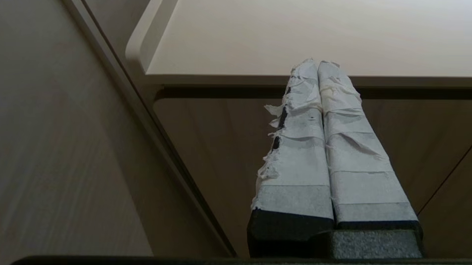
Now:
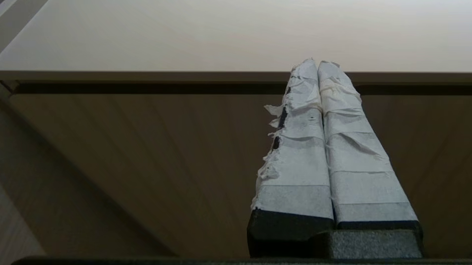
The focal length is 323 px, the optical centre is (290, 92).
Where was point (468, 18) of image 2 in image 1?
out of view
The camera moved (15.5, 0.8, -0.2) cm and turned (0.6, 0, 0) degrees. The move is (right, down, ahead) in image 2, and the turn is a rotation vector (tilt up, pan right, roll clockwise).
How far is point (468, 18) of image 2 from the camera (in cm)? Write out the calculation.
Same point in image 1: out of view, so can't triangulate
Estimated depth ≈ 34.9 cm
